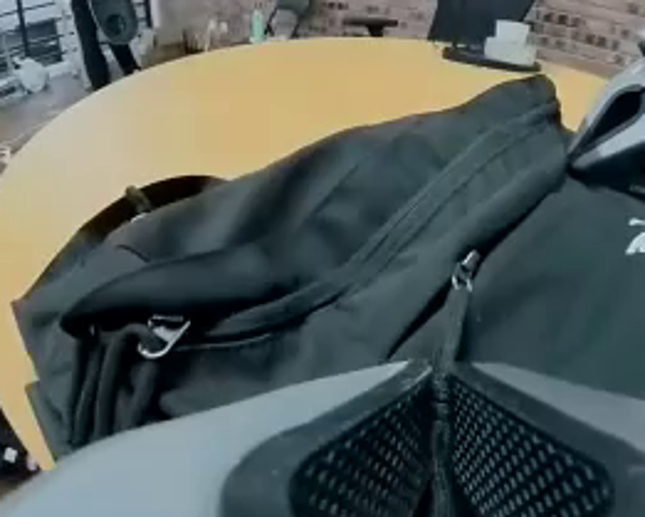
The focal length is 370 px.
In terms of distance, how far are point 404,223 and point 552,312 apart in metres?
0.075

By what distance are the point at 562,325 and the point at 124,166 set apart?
368mm

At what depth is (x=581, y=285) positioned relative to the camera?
5.37 inches

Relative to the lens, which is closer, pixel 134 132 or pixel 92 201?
pixel 92 201

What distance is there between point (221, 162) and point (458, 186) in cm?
23.7

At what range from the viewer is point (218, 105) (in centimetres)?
45.9

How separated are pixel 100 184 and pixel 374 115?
290 millimetres

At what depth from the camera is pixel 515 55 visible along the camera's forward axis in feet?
1.919

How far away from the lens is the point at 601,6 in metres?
1.060

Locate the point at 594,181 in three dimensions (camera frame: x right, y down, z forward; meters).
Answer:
(0.209, -0.054, 0.234)

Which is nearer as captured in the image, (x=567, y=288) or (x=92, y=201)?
(x=567, y=288)

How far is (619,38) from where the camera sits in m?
1.080

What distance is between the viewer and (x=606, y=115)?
227 mm

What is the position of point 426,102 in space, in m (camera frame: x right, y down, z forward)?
(0.129, -0.203, 0.443)

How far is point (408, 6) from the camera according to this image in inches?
69.77

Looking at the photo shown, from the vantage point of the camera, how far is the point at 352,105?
44.1cm

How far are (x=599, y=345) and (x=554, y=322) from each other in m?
0.021

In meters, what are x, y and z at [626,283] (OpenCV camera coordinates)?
(0.132, 0.017, 0.131)

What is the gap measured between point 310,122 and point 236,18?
3343mm

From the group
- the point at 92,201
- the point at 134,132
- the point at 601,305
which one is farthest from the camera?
the point at 134,132

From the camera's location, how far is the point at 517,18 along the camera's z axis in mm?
1008

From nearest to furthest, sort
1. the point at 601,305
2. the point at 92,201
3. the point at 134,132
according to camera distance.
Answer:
1. the point at 601,305
2. the point at 92,201
3. the point at 134,132
